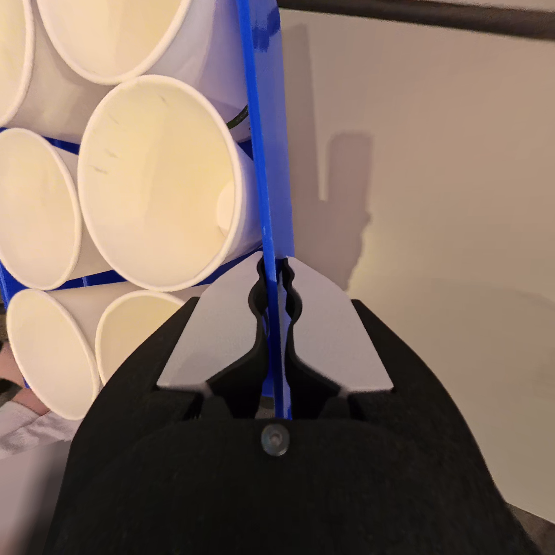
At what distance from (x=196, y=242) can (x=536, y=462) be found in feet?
1.845

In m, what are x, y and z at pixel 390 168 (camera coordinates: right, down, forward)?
(0.144, -0.139, 0.298)

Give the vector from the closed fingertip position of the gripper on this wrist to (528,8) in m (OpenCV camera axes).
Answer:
(0.251, -0.259, 0.090)

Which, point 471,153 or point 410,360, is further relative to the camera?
point 471,153

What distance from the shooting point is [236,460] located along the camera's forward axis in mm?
45

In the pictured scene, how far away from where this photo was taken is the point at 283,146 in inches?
5.76

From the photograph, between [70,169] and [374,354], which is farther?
[70,169]

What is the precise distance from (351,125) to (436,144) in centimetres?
10.3

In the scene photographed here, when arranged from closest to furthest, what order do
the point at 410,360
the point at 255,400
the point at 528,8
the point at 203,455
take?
the point at 203,455
the point at 410,360
the point at 255,400
the point at 528,8

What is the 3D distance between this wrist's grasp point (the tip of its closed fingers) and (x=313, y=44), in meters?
0.314

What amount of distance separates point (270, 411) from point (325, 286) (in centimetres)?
30.1

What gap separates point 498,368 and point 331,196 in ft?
1.091

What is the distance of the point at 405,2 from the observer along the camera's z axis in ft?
0.837

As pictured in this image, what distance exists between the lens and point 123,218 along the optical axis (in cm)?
12.6

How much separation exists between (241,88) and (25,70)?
105 mm

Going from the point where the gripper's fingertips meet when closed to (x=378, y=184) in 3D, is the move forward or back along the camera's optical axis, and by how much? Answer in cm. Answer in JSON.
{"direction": "forward", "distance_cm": 16.2}

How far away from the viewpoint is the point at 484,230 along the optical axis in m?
0.287

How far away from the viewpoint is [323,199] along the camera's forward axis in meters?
0.328

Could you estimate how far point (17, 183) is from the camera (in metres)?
0.141

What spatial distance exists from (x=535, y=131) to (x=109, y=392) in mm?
423

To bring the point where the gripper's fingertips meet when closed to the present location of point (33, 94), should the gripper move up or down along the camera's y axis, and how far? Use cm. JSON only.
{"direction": "up", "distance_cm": 8.6}

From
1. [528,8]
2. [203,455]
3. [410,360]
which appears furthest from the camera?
[528,8]

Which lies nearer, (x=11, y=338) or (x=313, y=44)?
(x=11, y=338)

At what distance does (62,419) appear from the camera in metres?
0.481

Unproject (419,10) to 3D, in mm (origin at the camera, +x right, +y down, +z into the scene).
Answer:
(155, -291, 254)

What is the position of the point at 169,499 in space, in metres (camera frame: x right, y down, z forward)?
(-0.019, 0.039, 0.041)

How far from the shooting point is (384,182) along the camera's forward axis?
30.3 cm
